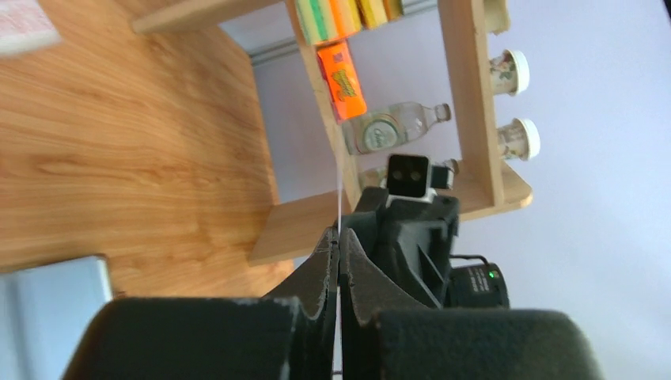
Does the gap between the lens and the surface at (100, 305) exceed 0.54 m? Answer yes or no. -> No.
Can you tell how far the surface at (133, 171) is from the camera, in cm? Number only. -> 38.0
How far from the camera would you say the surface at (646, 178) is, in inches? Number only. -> 30.6
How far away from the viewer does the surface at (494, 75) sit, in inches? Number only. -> 20.9
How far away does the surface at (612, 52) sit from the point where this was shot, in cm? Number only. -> 78.2
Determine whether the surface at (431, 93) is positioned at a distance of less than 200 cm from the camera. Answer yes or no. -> Yes.
